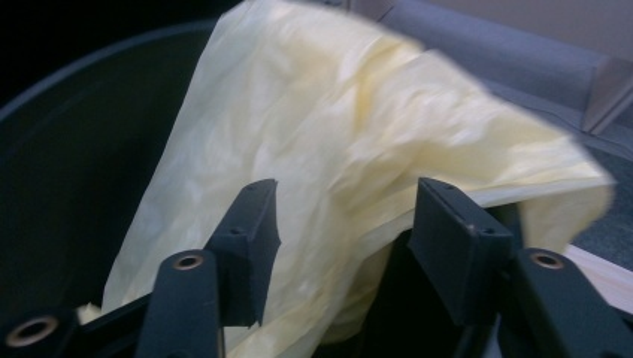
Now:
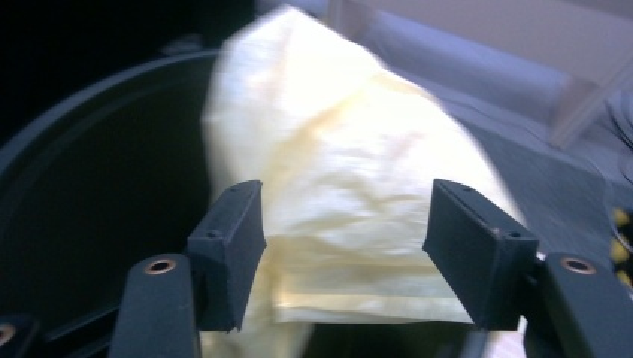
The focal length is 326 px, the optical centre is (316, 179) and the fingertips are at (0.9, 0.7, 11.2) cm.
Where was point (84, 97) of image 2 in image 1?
[58, 77]
